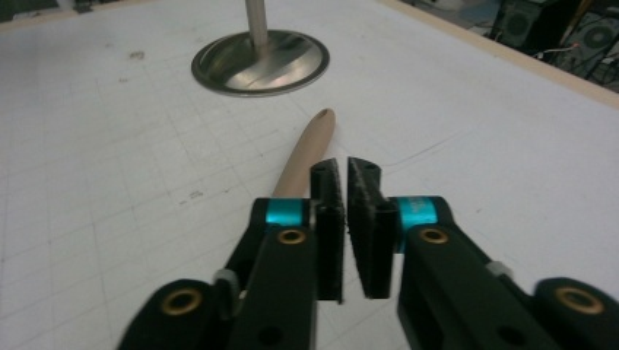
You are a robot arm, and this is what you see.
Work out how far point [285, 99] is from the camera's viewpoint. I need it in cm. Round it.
29 centimetres
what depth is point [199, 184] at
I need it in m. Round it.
0.22 metres
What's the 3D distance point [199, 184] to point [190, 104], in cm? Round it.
10 centimetres
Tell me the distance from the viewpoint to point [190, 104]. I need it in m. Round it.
0.29 metres
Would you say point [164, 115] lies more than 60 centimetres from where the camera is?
No
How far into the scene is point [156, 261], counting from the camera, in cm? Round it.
18 centimetres
